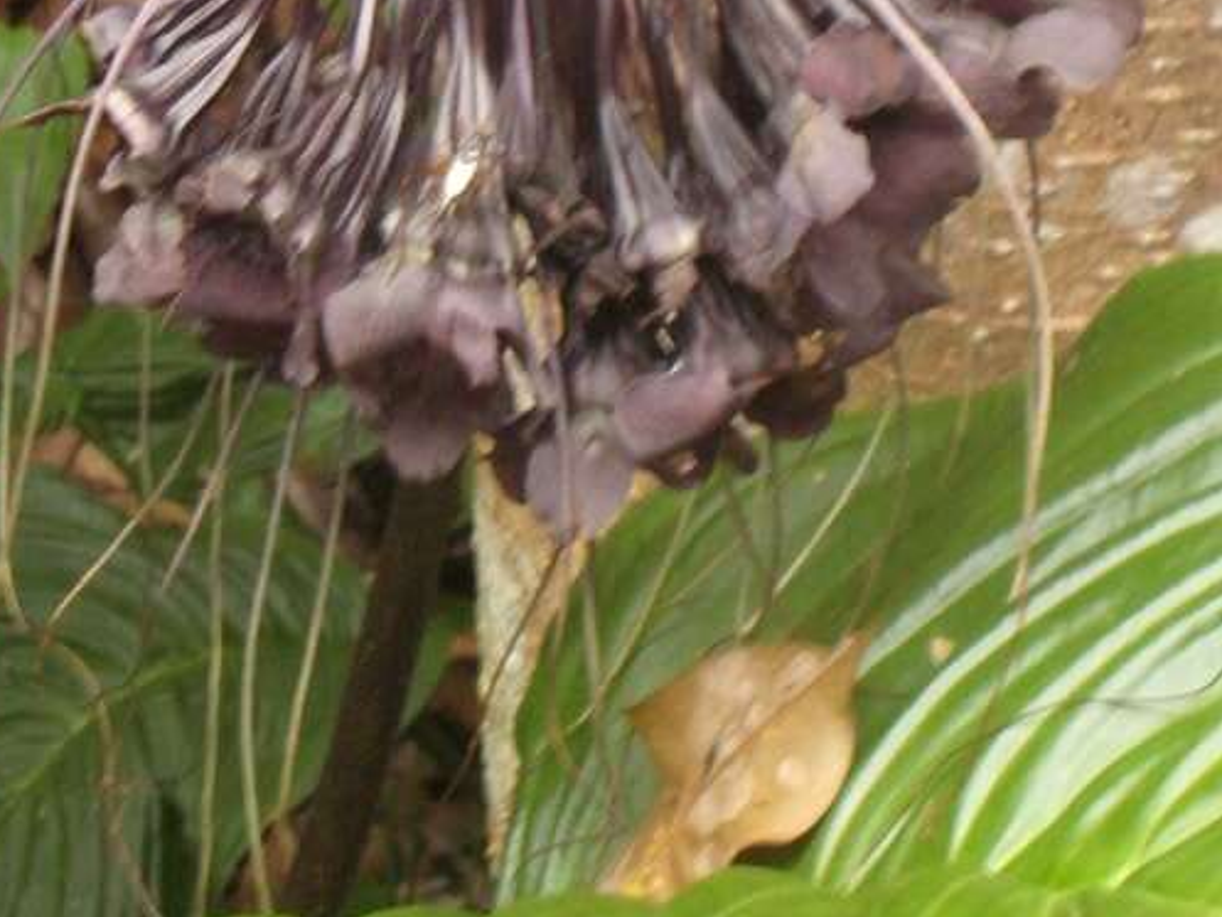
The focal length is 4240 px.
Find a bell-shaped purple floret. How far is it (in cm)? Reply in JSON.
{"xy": [424, 357], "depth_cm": 55.9}
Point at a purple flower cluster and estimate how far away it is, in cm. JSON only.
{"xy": [586, 109], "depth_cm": 58.1}
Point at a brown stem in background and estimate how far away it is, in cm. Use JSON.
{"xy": [374, 696], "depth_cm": 69.1}
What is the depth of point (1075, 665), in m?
0.613
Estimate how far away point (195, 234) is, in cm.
58.1
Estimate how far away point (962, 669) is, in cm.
62.9
